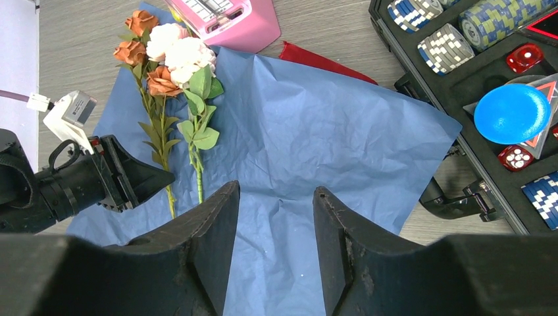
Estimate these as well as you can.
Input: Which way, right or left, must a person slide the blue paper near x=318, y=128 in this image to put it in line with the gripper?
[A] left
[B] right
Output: A
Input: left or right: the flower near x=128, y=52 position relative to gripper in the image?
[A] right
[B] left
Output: B
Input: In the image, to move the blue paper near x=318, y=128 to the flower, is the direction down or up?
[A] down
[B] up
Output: B
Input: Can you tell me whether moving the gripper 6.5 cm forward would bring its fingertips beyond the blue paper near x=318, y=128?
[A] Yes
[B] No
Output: B
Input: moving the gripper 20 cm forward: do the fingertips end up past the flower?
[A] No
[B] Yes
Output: A
